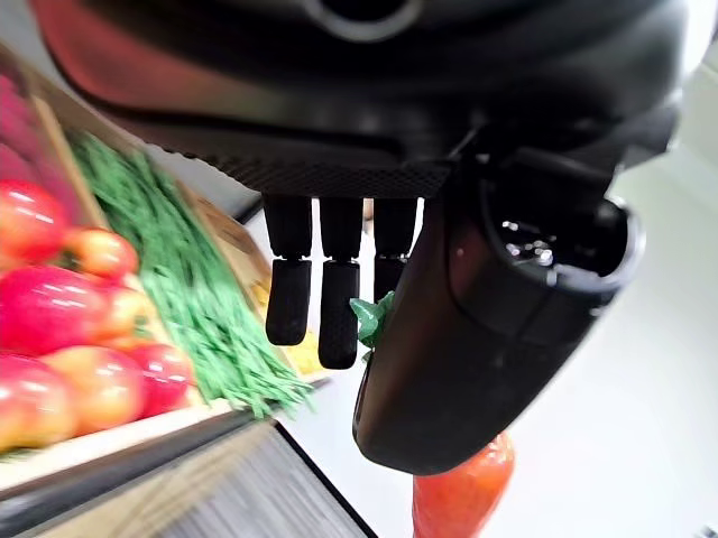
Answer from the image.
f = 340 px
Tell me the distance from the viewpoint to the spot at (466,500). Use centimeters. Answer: 14.2 cm.
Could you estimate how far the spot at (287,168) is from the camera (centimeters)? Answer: 7.2 cm.
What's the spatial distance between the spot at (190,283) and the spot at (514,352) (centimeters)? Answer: 55.7 cm.
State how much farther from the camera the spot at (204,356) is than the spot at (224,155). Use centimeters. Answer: 36.7 cm.
